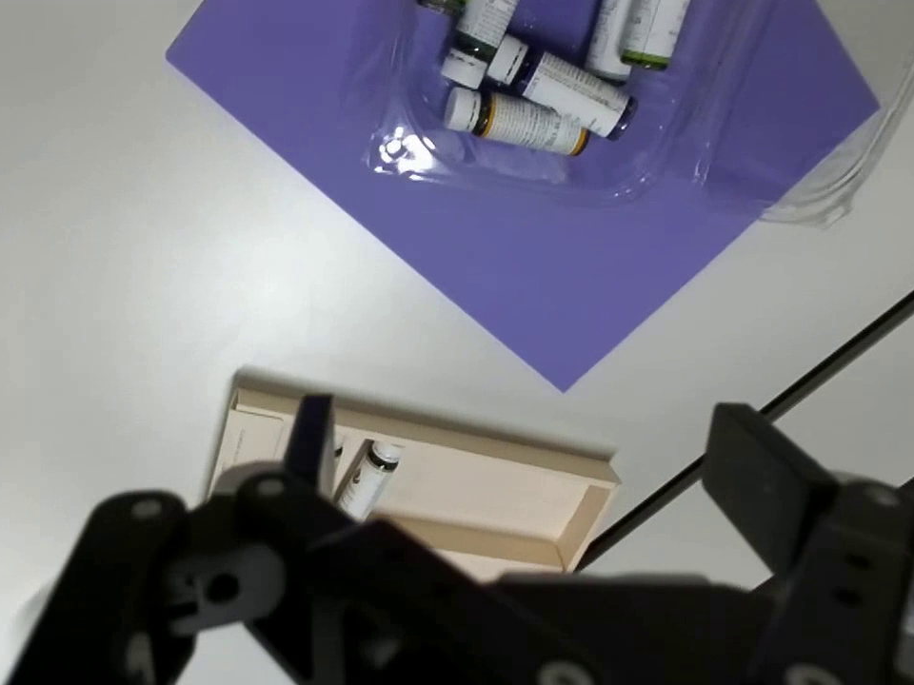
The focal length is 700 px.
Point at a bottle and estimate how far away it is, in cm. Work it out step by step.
Position in the image: (540, 77)
Endpoints: (495, 55), (629, 121)
Span in pixels = √((629 - 495)² + (121 - 55)²) = 149 px
Actual span ≈ 7.8 cm
Distance from the camera = focal length · actual span / span in pixels = 700 · 7.8 / 149 = 36.6 cm
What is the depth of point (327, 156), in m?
0.396
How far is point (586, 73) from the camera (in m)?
0.361
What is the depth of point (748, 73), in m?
0.404
